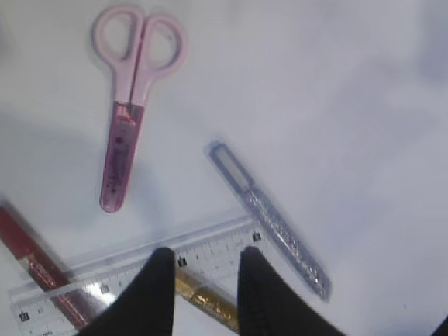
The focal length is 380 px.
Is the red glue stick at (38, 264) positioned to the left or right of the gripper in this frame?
left
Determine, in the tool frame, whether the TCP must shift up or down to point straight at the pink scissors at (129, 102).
up
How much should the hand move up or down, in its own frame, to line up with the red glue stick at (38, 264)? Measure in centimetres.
down by 6.3 cm
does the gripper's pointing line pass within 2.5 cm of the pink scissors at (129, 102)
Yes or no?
no
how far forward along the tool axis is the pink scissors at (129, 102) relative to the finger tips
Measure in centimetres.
around 12.6 cm
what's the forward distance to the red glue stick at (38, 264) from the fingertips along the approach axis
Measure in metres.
around 0.096 m
